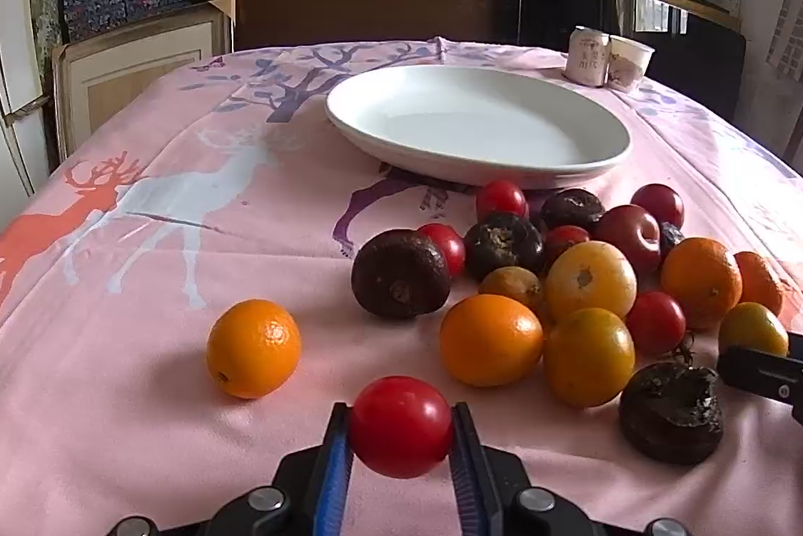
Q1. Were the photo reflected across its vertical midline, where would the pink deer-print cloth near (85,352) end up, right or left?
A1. right

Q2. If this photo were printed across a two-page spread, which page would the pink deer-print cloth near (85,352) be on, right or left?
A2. left

